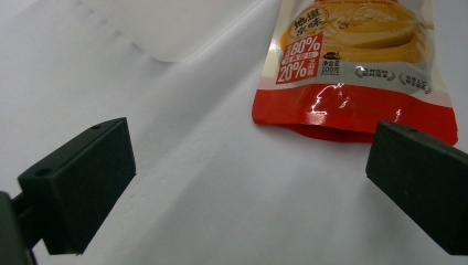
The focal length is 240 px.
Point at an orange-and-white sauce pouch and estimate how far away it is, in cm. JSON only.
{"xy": [352, 66], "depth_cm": 11.7}
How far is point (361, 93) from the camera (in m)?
0.111
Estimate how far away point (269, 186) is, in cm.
11.8
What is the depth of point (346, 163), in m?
0.117
